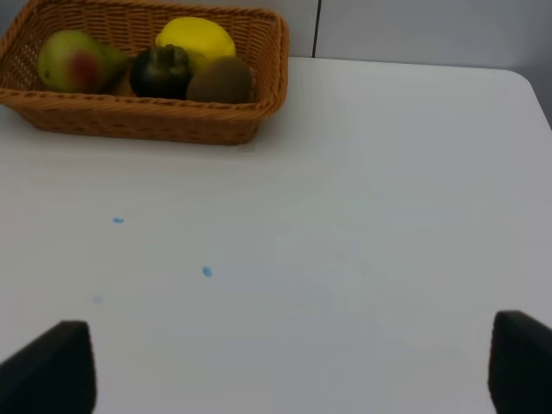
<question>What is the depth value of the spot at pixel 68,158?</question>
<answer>The camera is 22.3 inches from the spot at pixel 68,158.</answer>
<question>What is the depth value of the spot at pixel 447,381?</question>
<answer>The camera is 16.1 inches from the spot at pixel 447,381.</answer>
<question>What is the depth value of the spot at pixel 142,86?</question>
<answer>The camera is 22.1 inches from the spot at pixel 142,86.</answer>
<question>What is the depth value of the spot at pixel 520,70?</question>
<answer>The camera is 28.4 inches from the spot at pixel 520,70.</answer>
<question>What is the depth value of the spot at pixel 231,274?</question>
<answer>The camera is 18.5 inches from the spot at pixel 231,274.</answer>
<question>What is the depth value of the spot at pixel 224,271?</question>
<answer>The camera is 18.6 inches from the spot at pixel 224,271.</answer>
